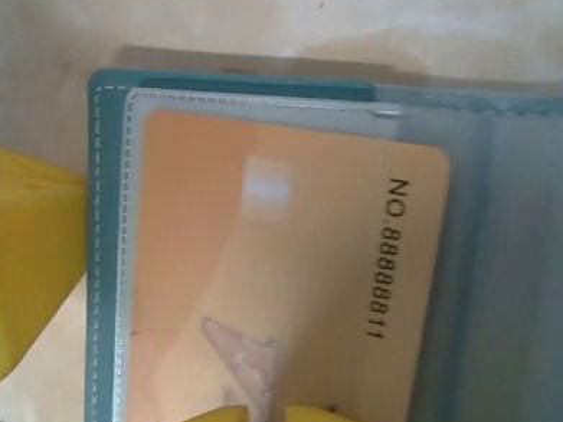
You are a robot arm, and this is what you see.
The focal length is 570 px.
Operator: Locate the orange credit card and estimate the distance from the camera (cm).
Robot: 265,285, 9.3 cm
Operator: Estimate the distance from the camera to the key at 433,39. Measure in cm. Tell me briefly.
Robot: No key in view, so I can't say.
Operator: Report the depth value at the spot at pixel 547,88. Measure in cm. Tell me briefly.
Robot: About 7.8 cm from the camera.
